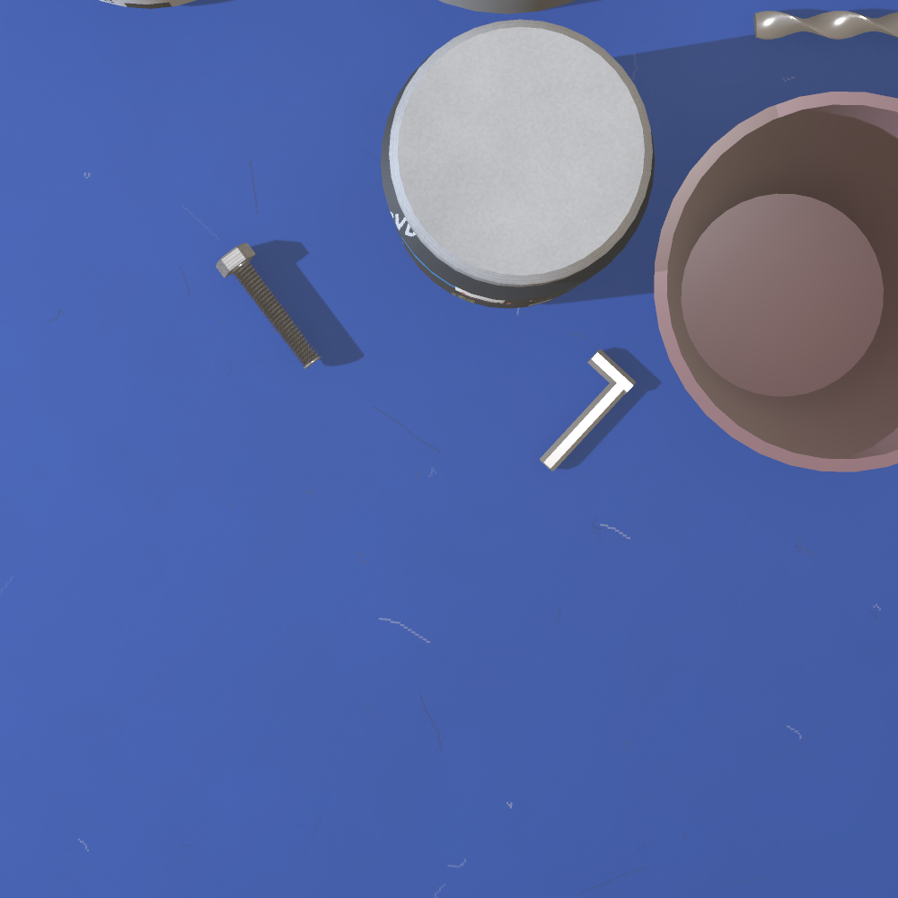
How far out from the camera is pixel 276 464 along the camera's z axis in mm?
492

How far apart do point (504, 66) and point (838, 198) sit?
0.126 meters

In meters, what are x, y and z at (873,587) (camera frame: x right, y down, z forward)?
(0.117, 0.038, 0.494)

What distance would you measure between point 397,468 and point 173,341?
7.1cm

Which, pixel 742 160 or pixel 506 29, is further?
pixel 742 160

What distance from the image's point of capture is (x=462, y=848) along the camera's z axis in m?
0.497

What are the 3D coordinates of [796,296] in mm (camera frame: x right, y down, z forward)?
(95, -41, 486)

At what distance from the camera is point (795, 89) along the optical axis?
1.598ft

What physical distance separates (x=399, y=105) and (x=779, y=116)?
8.8 centimetres

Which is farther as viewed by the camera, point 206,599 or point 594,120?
point 206,599

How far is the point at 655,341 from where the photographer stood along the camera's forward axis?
19.31 inches

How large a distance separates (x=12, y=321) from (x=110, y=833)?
145 mm

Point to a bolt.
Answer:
(266, 301)

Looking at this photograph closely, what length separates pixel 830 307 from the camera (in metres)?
0.486

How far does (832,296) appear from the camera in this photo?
1.594ft

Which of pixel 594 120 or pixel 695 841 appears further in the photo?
pixel 695 841

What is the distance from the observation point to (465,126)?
1.290 ft

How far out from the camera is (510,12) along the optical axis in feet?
1.587

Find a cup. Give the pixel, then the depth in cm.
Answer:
(791,282), 48.6 cm
